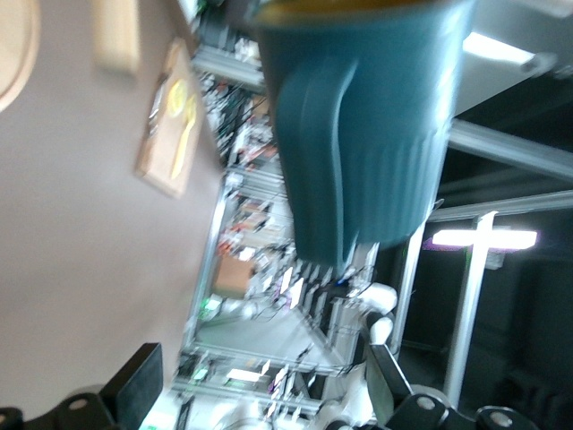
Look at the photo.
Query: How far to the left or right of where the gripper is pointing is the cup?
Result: right 4.1 centimetres
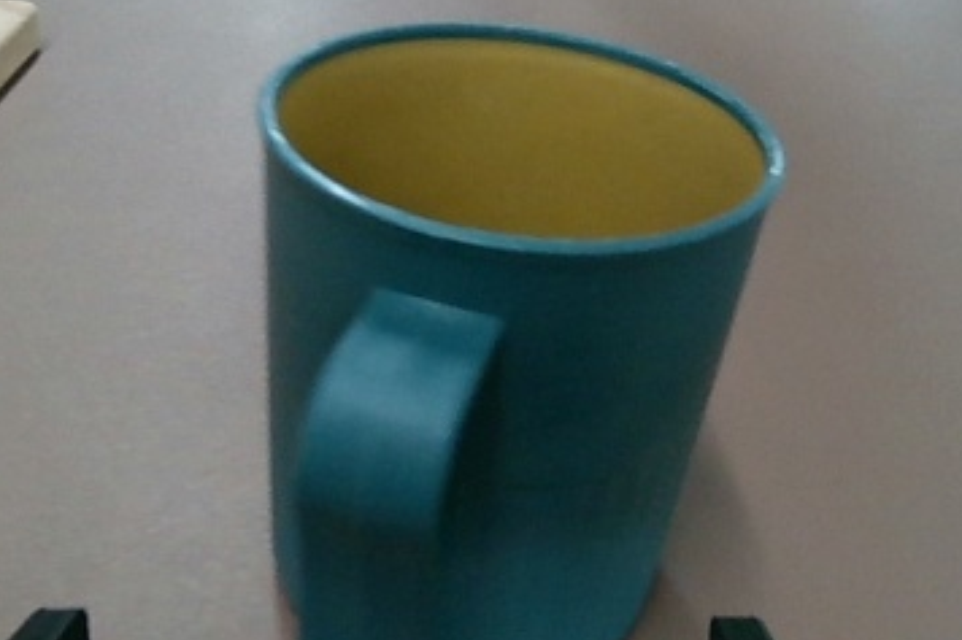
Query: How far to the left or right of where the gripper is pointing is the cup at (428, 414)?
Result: right 0.5 centimetres
